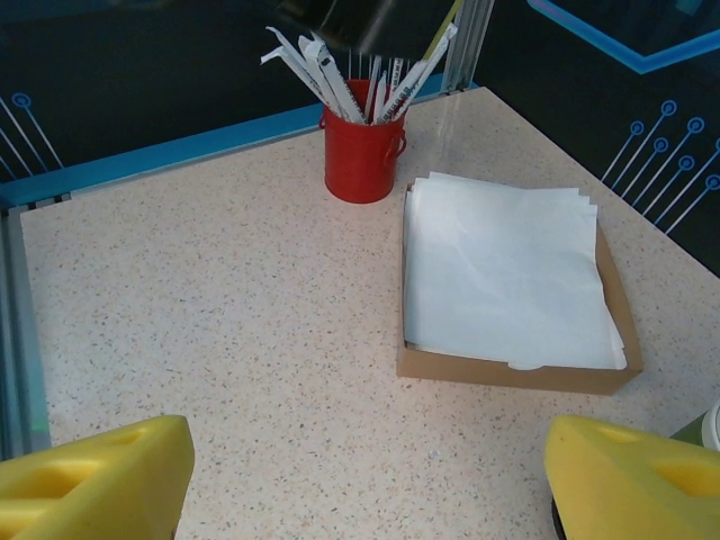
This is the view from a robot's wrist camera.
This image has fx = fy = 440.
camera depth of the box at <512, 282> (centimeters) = 46.0
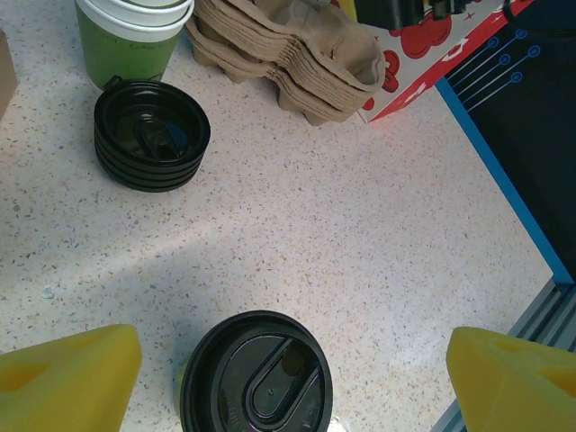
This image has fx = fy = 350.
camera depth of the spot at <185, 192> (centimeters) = 33.5
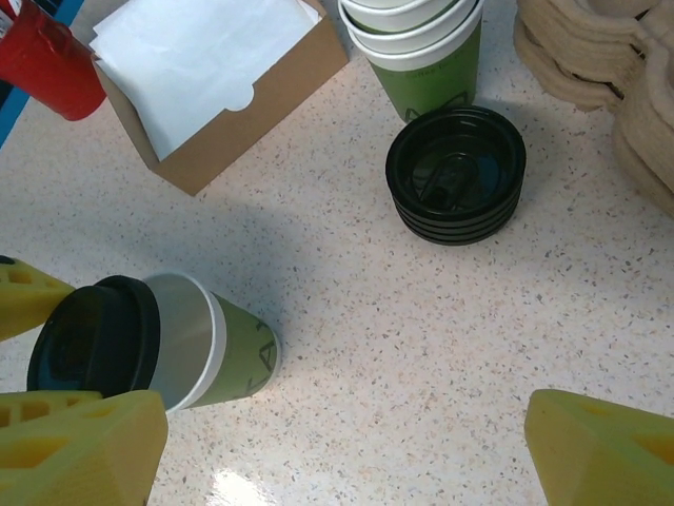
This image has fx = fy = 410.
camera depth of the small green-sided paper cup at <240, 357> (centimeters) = 26.0
